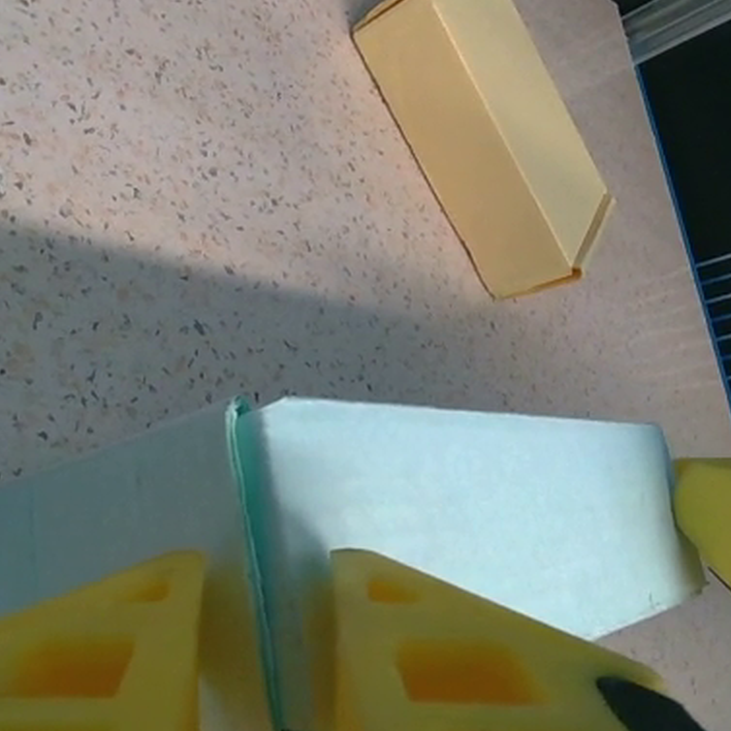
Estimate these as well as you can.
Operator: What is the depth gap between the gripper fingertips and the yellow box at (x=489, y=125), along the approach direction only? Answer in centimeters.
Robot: The approach-axis offset between the TCP and the yellow box at (x=489, y=125) is 27.4 cm.
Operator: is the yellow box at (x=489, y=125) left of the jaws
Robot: No.
